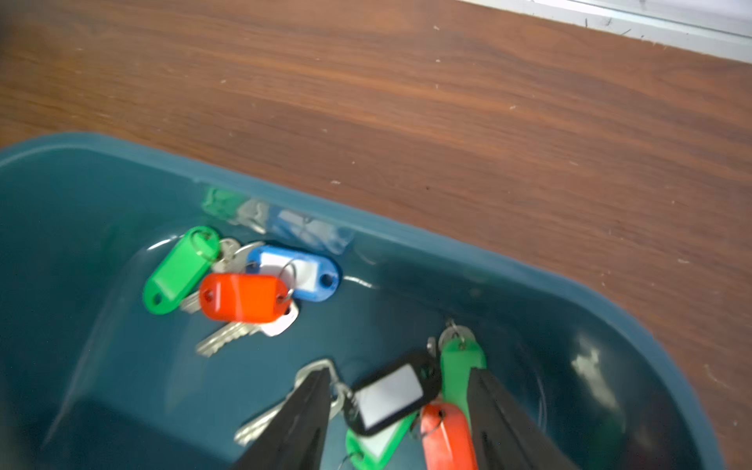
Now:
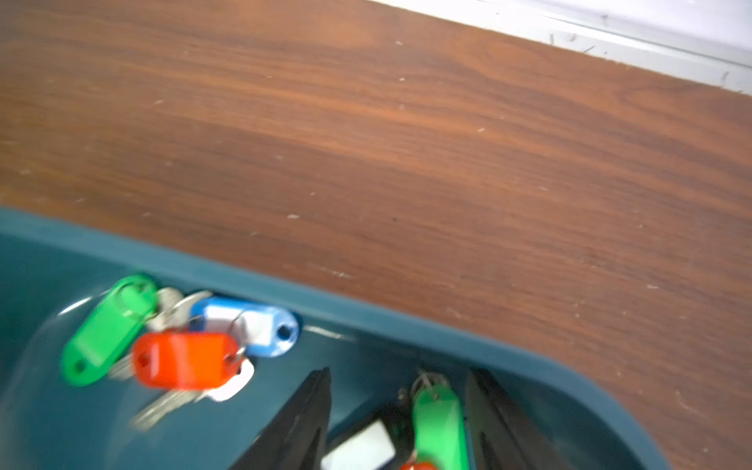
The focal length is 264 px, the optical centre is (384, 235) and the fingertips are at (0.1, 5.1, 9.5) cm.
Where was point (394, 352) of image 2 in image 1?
[425, 304]
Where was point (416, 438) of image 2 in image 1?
[443, 381]
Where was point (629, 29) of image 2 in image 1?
[668, 13]
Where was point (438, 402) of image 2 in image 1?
[464, 351]
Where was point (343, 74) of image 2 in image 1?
[383, 56]
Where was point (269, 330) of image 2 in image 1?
[314, 278]
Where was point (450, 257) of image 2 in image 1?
[479, 224]
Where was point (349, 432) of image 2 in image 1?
[381, 372]
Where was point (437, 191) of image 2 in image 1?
[468, 163]
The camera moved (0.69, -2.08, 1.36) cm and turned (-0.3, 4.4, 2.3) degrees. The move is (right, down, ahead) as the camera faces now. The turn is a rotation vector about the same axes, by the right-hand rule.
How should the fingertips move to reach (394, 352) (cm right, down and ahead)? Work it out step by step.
In image 1: (425, 304)
Lens distortion: small
Corrected for the turn = (425, 304) rotated by (0.3, -4.4, -2.3) degrees = (407, 301)
Disparity in y = 301 - 352 = -51 px
Pixels from centre = 301 - 235 = 66 px
Depth = (focal length * move down - pixels from centre * move ahead) / disparity = (264 * (-2.08) - 66 * 1.36) / (-51) = (-549.12 - 89.76) / (-51) = -638.88 / (-51) = 12.5 cm
Right of the camera ≈ 0.5 cm
Down from the camera ≈ 5.2 cm
Offset = (right, down, depth) - fingertips = (0.5, 5.2, 12.5) - (0.1, 5.1, 9.5) = (0.4, 0.1, 3.0) cm
Would closing now pinch that exact spot? no
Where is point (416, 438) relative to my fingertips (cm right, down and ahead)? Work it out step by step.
In image 1: (443, 381)
Lens distortion: small
Corrected for the turn = (443, 381) rotated by (0.3, -4.4, -2.3) degrees = (428, 375)
Disparity in y = 375 - 438 = -63 px
Pixels from centre = 375 - 235 = 140 px
Depth = (focal length * move down - pixels from centre * move ahead) / disparity = (264 * (-2.08) - 140 * 1.36) / (-63) = (-549.12 - 190.4) / (-63) = -739.52 / (-63) = 11.7 cm
Right of the camera ≈ 1.4 cm
Down from the camera ≈ 8.4 cm
Offset = (right, down, depth) - fingertips = (1.4, 8.4, 11.7) - (0.1, 5.1, 9.5) = (1.3, 3.3, 2.2) cm
Would closing now pinch that exact spot? no
